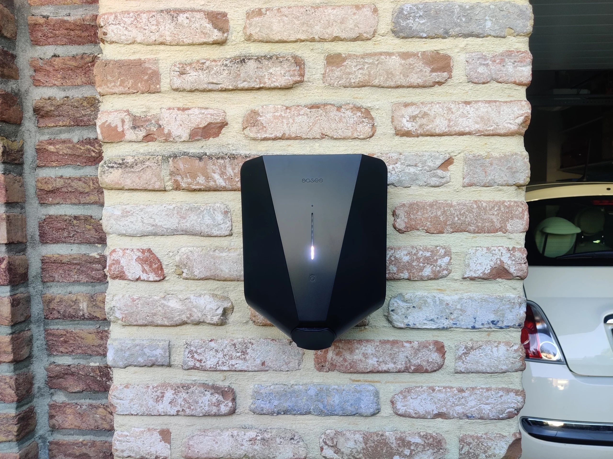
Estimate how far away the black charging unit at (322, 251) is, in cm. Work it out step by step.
Edges: (314, 154), (314, 350)
True size: about 25.9 cm
Size in pixels = 350 - 154 = 196 px
Focal length: about 480 px
Distance from the camera = focal length * true size / size in pixels = 480 * 25.9 / 196 = 63.4 cm
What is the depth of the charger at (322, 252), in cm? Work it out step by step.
Edges: (312, 154), (312, 350)
True size: about 26.0 cm
Size in pixels = 350 - 154 = 196 px
Distance from the camera = focal length * true size / size in pixels = 480 * 26.0 / 196 = 63.7 cm
